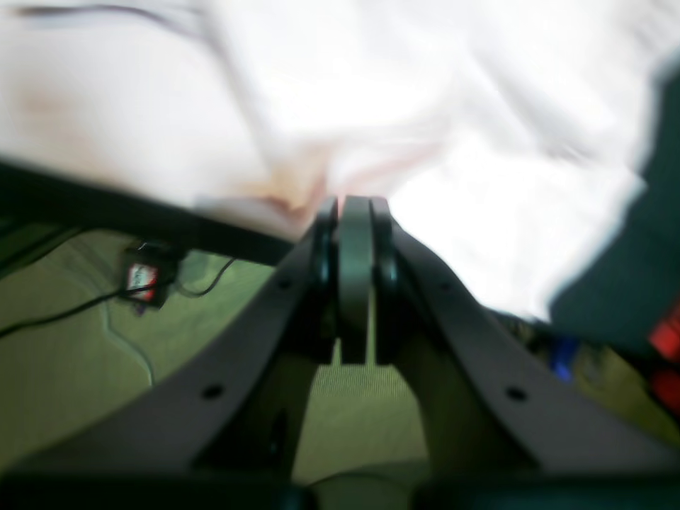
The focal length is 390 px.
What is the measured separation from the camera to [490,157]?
187 mm

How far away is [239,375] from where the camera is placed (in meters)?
0.06

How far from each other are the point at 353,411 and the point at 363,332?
120.0cm

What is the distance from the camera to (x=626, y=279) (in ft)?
0.77

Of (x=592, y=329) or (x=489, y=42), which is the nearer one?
(x=489, y=42)

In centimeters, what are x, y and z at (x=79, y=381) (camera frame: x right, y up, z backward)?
(-70.3, -34.3, -109.0)

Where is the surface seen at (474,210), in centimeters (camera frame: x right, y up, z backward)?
(7.0, 2.3, -19.6)

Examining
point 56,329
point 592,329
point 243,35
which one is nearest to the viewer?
point 243,35

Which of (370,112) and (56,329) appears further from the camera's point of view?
(56,329)

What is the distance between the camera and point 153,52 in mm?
159

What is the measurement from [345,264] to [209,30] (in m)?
0.12

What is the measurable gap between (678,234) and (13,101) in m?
0.35

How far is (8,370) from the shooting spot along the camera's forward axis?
41.87 inches

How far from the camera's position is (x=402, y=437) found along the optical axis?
49.61 inches

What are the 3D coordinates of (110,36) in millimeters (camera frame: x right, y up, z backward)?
(-89, 85, -155)

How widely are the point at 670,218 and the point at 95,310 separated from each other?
1151mm

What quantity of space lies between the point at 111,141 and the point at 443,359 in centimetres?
16.6

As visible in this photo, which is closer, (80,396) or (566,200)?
(566,200)

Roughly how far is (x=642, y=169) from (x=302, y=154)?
0.620 ft

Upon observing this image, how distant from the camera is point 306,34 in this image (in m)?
0.16

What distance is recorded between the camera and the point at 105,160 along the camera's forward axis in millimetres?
172

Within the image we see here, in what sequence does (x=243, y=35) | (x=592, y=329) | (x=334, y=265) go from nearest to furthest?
(x=334, y=265)
(x=243, y=35)
(x=592, y=329)

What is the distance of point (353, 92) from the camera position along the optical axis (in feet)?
0.56
